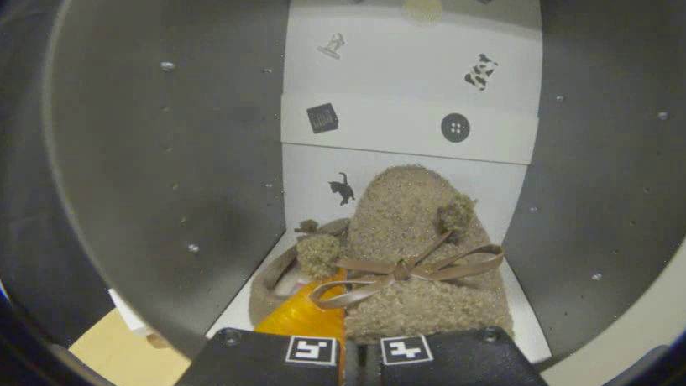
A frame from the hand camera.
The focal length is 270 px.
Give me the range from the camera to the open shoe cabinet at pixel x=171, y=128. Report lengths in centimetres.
The depth is 16.1 centimetres.
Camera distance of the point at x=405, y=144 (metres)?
The depth is 0.332 metres.
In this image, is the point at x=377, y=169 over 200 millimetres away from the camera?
yes
